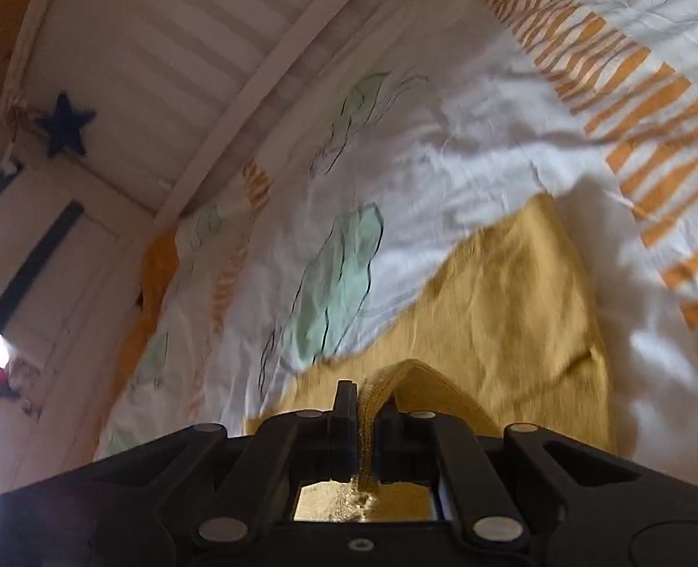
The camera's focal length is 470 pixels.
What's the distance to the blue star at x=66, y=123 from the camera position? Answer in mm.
1297 mm
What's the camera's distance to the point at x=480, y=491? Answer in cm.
6.6 cm
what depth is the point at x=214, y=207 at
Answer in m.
1.365 m
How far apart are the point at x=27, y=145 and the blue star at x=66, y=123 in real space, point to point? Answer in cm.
18.9 cm
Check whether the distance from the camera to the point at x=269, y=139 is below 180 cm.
Yes
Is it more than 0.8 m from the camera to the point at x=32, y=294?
Yes
